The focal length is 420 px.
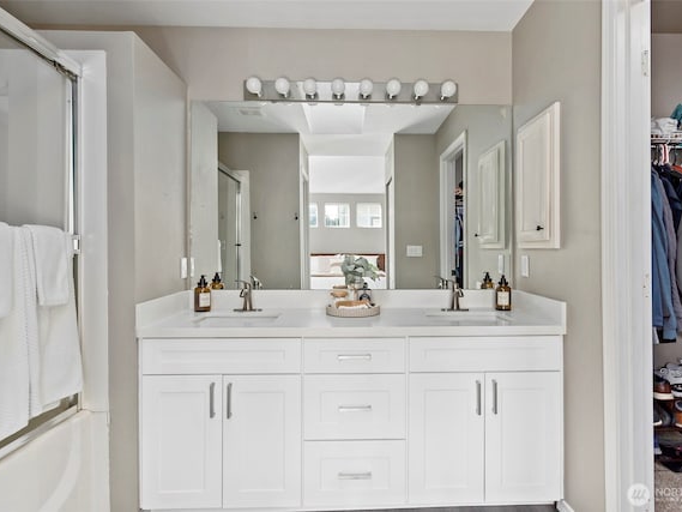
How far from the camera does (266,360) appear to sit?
1777 mm

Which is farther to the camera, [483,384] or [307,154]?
[307,154]

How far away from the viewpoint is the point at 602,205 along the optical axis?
1480mm

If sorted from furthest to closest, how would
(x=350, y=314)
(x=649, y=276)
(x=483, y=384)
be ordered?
1. (x=350, y=314)
2. (x=483, y=384)
3. (x=649, y=276)

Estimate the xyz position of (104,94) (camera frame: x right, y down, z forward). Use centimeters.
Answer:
(-96, -66, 174)

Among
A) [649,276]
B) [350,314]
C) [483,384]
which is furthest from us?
[350,314]

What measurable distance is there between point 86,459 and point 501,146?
8.03ft

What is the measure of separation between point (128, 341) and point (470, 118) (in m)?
2.04

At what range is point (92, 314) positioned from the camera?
1752mm

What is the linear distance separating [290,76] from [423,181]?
95cm

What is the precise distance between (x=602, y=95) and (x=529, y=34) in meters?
0.82

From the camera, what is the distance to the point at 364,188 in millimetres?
2415

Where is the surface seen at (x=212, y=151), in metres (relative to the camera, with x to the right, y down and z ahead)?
(-0.71, -0.58, 2.37)

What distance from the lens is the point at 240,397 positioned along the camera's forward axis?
5.82 feet

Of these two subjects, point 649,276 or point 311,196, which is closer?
point 649,276

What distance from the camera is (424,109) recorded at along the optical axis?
92.3 inches

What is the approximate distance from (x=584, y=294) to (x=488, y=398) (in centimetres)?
58

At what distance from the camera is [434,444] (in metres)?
1.77

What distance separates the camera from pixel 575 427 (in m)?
1.71

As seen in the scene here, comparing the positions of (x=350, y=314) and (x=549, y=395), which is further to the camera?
(x=350, y=314)

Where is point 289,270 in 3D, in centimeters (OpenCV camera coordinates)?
(-29, 8, 239)

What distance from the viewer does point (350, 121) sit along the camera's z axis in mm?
2365

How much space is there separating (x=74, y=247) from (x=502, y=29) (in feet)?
7.76
